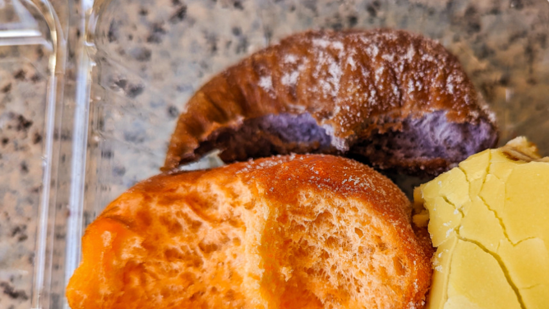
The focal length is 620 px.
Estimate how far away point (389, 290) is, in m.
0.16
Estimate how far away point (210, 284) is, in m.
0.17
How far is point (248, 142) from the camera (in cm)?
19.6
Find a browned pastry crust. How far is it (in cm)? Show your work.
Location: (259, 251)
Edges: (82, 260), (431, 244)
Size in pixels = √((431 - 82)² + (260 - 244)²) = 349 px
True size ≈ 9.2 cm
Depth = focal length × true size / size in pixels = 620 × 9.2 / 349 = 16.3 cm
